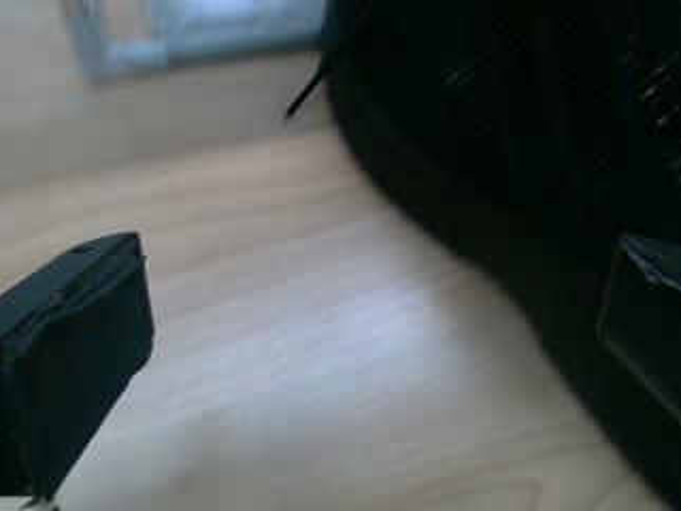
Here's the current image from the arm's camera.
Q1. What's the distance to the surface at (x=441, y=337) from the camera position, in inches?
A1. 6.1 in.

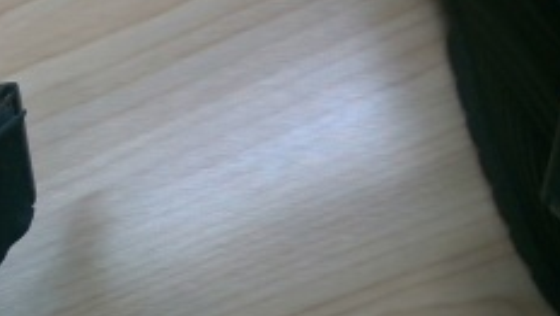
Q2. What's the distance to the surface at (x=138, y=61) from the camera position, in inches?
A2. 5.1 in.

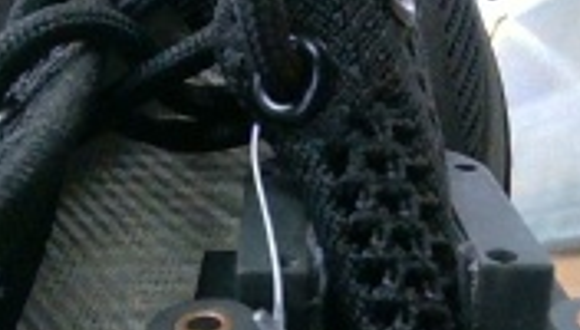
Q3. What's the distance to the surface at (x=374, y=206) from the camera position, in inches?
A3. 3.1 in.

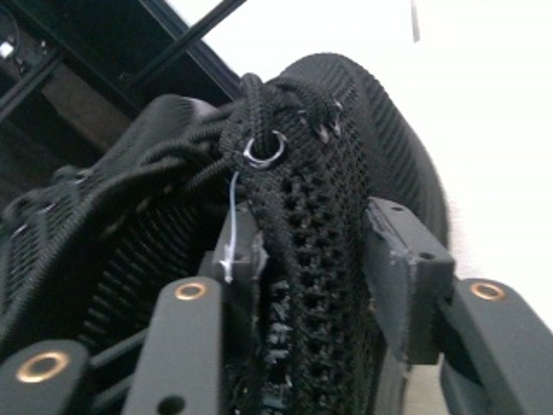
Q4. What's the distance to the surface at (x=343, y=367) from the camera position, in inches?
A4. 3.8 in.

